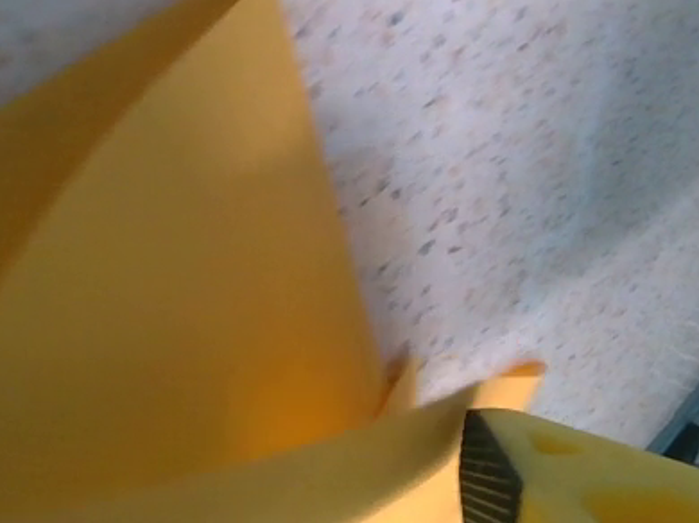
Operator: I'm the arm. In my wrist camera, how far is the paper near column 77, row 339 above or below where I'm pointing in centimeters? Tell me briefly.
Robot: Shift 1.4 cm up to line up.
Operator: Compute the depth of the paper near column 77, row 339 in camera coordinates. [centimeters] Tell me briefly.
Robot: It's 9.1 cm away.
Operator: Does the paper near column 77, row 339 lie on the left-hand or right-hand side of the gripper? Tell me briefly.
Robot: Left.
